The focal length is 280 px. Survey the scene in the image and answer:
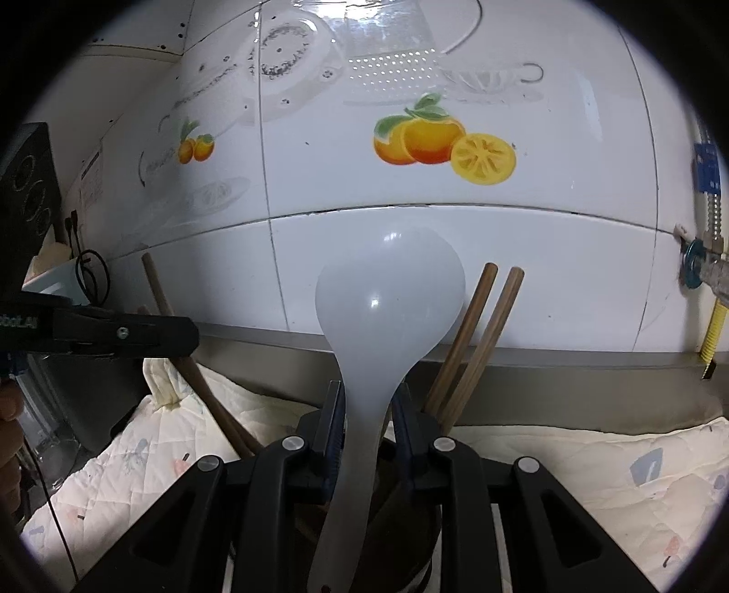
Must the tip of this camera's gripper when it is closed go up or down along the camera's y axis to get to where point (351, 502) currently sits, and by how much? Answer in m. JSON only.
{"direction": "down", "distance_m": 0.044}

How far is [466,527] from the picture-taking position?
45 mm

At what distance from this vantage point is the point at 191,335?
114mm

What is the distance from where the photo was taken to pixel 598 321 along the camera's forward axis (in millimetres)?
167

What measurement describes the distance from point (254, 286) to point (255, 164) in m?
0.117

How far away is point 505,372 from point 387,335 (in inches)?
4.43

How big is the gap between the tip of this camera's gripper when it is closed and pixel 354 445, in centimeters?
2.7

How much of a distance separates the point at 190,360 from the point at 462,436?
0.669 ft

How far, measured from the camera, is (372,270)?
0.150 m

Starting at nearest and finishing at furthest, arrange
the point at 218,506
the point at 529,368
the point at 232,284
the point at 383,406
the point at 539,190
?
the point at 218,506
the point at 383,406
the point at 539,190
the point at 529,368
the point at 232,284

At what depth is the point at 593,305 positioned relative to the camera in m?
0.164

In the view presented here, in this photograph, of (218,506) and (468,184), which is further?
(468,184)

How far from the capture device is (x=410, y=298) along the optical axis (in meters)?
0.135

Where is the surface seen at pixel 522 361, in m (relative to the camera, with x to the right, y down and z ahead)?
(0.116, 0.035, 0.182)

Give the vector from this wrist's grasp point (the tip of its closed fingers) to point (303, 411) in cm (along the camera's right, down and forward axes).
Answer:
(-6.1, 5.6, 12.5)

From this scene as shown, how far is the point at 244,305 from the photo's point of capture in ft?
0.892

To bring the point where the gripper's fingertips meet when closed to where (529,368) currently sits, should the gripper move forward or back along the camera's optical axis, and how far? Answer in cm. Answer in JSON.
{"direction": "forward", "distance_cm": 4.7}

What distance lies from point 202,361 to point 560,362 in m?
0.366

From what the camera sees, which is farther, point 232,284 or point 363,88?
point 232,284

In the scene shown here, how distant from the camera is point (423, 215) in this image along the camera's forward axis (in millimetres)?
184

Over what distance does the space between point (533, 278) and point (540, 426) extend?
122 mm

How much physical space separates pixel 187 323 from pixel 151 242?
292mm

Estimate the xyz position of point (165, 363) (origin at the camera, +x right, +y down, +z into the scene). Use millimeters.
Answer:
(-263, 64, 294)

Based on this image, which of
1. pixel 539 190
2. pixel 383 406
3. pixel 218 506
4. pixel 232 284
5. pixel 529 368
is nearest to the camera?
pixel 218 506

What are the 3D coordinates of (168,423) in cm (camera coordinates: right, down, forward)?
(-26.2, 14.3, 28.3)

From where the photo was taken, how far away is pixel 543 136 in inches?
5.21

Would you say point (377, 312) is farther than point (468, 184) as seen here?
No
